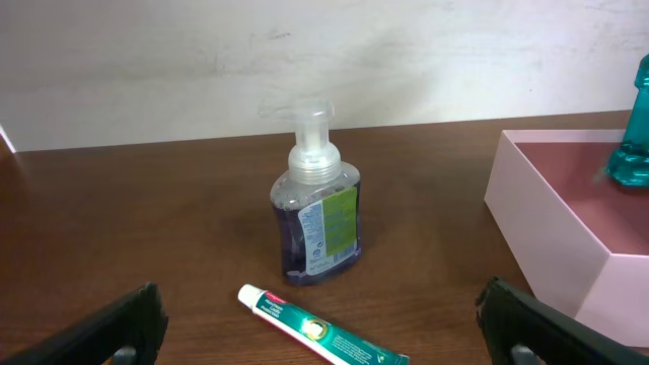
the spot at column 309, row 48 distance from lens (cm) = 54.1
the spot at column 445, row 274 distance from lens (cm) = 31.2
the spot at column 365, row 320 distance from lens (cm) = 27.4
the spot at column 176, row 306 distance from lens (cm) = 29.4
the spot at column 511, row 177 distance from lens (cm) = 33.0
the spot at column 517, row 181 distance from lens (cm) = 31.7
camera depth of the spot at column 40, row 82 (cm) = 54.3
